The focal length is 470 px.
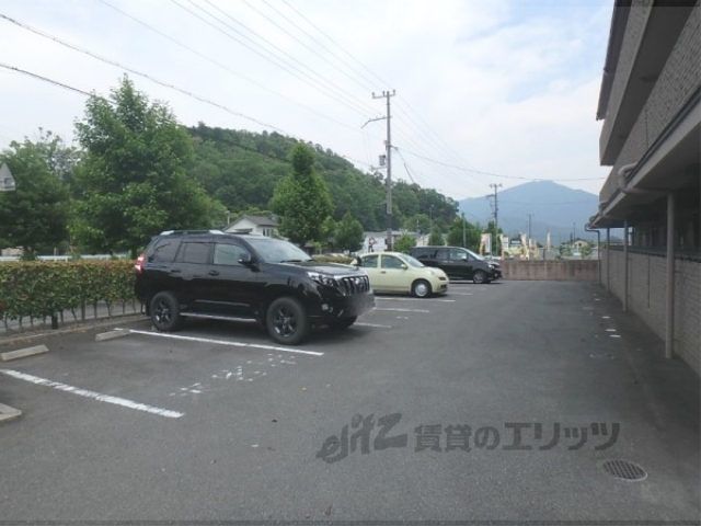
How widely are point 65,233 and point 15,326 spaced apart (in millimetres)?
15612

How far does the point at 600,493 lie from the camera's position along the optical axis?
3.07m

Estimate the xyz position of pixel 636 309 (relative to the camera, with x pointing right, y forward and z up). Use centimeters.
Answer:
(664, 1088, -108)

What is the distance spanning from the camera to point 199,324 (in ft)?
30.8

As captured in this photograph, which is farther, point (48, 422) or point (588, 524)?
point (48, 422)

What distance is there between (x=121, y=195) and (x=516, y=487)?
15224mm

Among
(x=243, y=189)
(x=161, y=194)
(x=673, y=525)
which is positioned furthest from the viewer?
(x=243, y=189)

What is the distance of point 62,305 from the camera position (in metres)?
8.50

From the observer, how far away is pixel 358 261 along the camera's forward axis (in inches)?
620

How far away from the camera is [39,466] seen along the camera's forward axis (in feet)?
11.5

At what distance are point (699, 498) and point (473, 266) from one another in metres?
19.3

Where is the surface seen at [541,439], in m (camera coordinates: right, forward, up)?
(1.59, 3.91, -1.47)

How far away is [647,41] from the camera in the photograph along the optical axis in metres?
8.16

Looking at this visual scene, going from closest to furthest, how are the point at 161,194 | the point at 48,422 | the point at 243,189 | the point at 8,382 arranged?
the point at 48,422 < the point at 8,382 < the point at 161,194 < the point at 243,189

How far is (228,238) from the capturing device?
8.42 meters

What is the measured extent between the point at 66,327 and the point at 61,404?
4.65 metres

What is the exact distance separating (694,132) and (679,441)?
2490mm

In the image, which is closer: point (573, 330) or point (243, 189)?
point (573, 330)

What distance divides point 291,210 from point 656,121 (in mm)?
17772

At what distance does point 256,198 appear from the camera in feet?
193

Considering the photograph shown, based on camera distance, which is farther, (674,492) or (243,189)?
(243,189)

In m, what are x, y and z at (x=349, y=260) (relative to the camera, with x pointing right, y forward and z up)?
(-0.02, 20.28, 0.12)

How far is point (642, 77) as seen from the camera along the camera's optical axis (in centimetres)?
989
